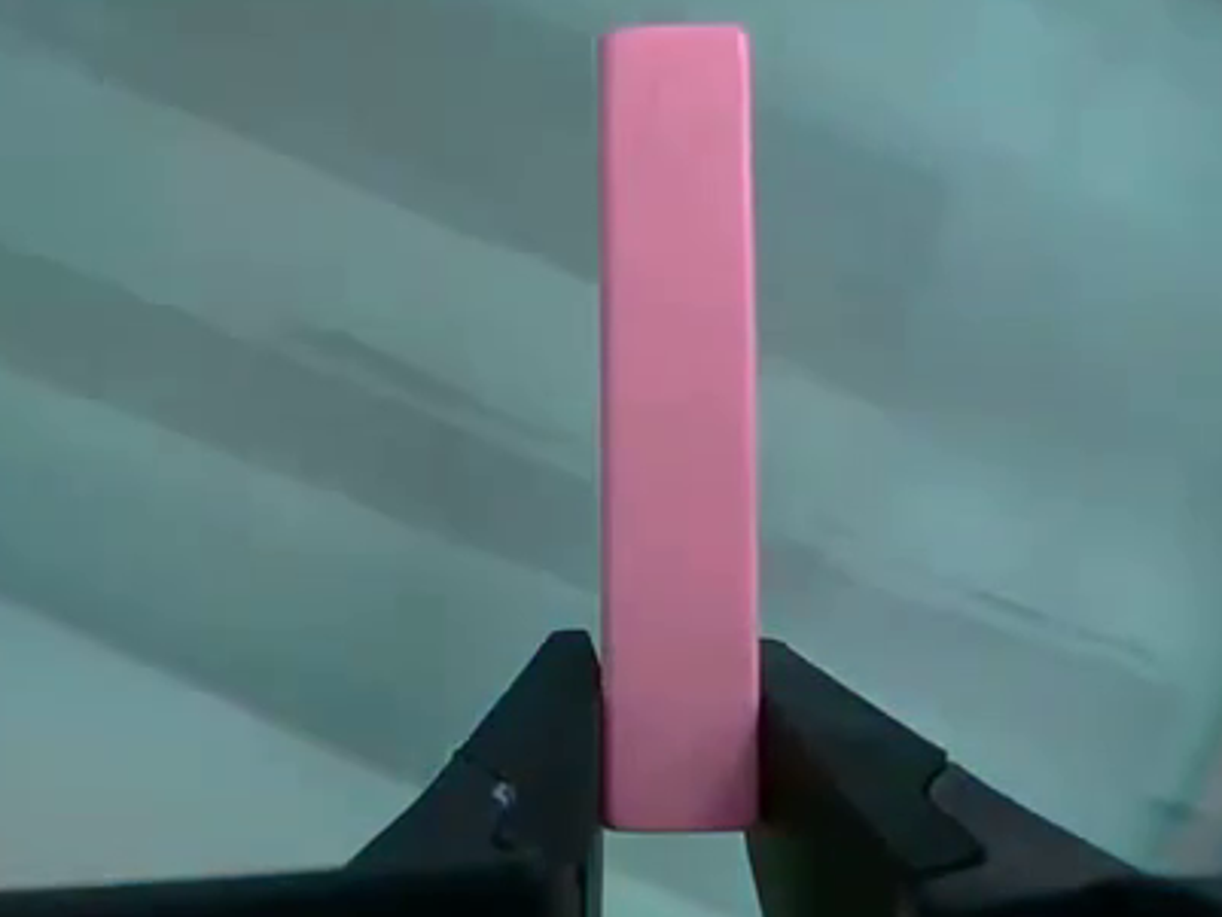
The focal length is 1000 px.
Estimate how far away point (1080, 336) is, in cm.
16.3
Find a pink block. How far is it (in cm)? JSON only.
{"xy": [684, 543], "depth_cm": 8.9}
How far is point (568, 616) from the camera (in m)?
0.158
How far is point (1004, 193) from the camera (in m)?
0.158
